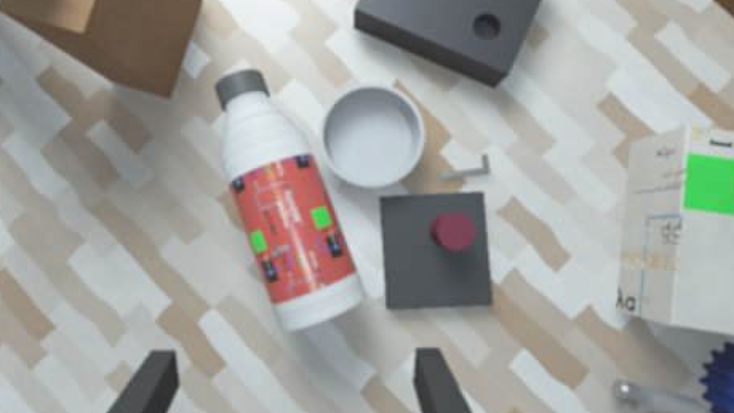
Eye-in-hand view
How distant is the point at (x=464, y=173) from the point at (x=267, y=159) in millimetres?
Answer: 127 millimetres.
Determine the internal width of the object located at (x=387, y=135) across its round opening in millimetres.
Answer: 58 millimetres.
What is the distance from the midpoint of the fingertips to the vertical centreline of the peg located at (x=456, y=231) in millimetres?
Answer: 95 millimetres.
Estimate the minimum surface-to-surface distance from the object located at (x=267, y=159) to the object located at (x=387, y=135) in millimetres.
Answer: 5 millimetres.
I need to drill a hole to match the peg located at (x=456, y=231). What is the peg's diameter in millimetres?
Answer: 21 millimetres.
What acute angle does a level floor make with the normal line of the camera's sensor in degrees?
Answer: 85 degrees.
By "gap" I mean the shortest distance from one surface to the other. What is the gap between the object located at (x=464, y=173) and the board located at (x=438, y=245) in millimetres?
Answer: 9 millimetres.
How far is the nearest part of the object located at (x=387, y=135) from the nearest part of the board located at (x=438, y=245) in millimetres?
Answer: 7 millimetres.
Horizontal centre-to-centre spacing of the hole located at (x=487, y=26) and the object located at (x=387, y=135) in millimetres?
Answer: 96 millimetres.
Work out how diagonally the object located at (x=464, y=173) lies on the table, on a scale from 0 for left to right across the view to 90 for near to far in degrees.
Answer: 7 degrees.
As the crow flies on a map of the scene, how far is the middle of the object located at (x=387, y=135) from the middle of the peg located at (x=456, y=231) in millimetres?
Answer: 75 millimetres.
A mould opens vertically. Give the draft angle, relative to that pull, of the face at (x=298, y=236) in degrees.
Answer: 81 degrees.
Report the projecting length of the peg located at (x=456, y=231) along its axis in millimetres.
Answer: 22 millimetres.
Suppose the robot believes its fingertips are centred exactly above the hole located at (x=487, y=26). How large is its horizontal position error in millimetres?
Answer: 201 millimetres.
